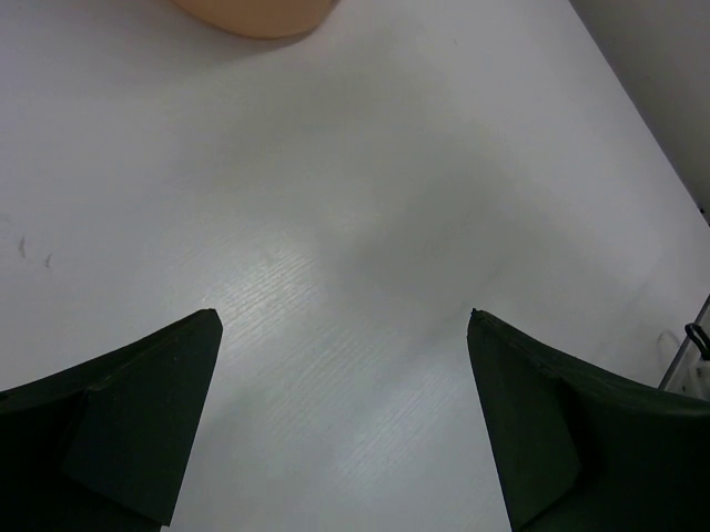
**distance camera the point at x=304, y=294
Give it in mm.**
353 mm

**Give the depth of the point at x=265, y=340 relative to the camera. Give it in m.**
0.331 m

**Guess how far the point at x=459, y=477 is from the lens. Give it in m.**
0.378 m

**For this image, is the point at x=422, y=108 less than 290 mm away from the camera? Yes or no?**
no

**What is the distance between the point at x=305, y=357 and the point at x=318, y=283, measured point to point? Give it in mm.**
62 mm

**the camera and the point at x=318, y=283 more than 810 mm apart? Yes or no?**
no

